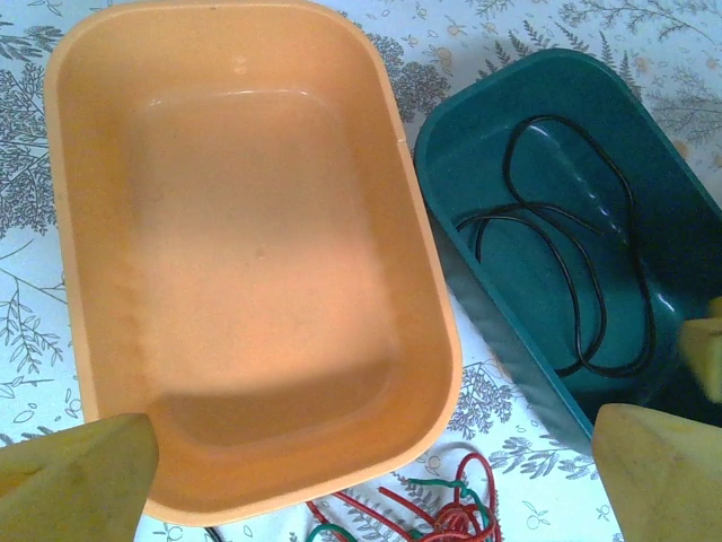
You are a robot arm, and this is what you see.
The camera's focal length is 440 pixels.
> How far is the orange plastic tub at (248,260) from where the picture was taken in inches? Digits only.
10.2
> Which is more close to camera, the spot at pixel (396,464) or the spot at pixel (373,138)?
spot at pixel (396,464)
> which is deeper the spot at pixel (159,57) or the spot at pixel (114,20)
spot at pixel (159,57)
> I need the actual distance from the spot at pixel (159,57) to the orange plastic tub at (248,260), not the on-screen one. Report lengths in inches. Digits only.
4.9
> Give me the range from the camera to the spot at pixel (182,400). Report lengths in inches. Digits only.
9.3
